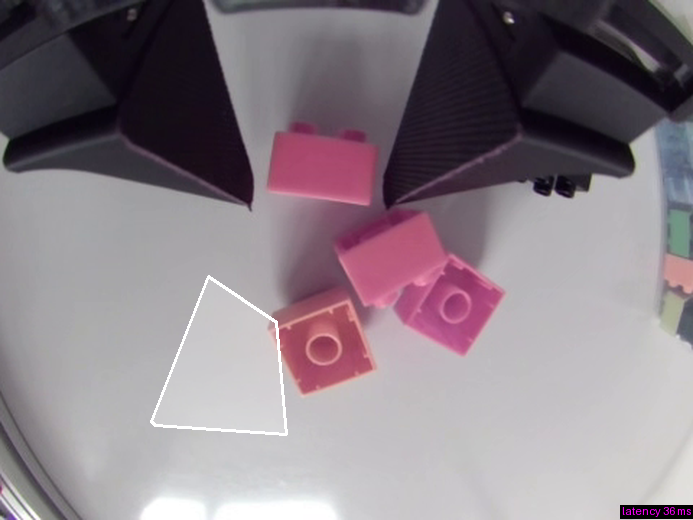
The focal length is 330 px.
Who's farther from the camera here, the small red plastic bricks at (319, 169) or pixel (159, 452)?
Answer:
Pixel (159, 452)
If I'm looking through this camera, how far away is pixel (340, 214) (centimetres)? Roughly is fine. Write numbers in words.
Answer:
Thirteen centimetres
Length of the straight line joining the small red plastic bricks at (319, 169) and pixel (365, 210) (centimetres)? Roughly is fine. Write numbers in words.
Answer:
Four centimetres
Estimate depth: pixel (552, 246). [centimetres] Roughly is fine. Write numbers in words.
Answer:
Fourteen centimetres
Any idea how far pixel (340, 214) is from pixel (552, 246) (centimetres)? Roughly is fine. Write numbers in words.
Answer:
Eleven centimetres
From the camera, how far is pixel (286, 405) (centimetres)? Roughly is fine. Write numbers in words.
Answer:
Fourteen centimetres
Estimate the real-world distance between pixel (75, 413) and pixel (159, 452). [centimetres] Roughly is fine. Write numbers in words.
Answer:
Six centimetres
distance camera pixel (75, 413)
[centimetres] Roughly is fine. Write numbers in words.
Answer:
Thirteen centimetres
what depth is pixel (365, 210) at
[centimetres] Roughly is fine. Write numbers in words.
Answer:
Thirteen centimetres
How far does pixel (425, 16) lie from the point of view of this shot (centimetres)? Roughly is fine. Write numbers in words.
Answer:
Twelve centimetres
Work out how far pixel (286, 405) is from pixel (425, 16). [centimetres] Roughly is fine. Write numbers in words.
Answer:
Nineteen centimetres
